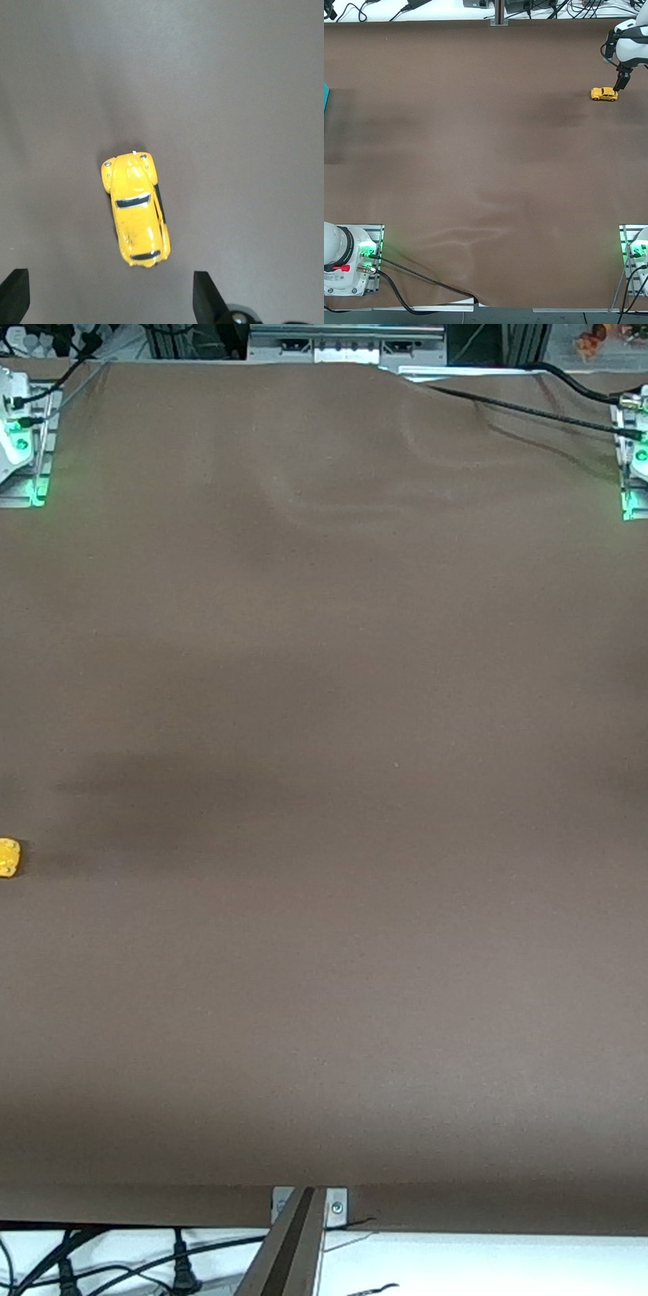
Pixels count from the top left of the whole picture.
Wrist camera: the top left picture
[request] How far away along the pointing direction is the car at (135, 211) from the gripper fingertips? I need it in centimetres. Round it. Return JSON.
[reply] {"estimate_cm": 7}
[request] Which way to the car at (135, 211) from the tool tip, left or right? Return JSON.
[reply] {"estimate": "right"}
